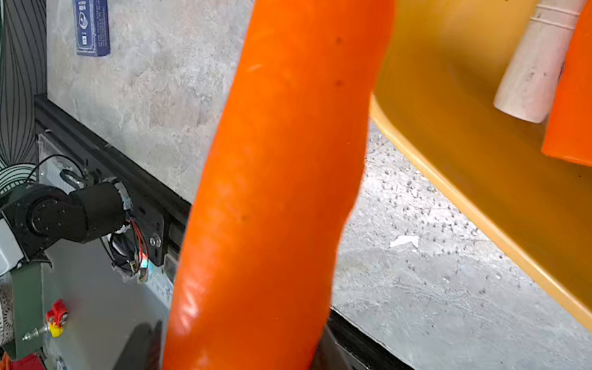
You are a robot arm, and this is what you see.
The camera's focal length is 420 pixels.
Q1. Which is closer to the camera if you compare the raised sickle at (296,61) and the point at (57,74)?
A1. the raised sickle at (296,61)

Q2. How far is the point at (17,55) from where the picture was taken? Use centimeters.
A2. approx. 63.1 cm

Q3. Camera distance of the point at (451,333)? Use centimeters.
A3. approx. 32.4 cm

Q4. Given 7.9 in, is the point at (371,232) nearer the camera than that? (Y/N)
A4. N

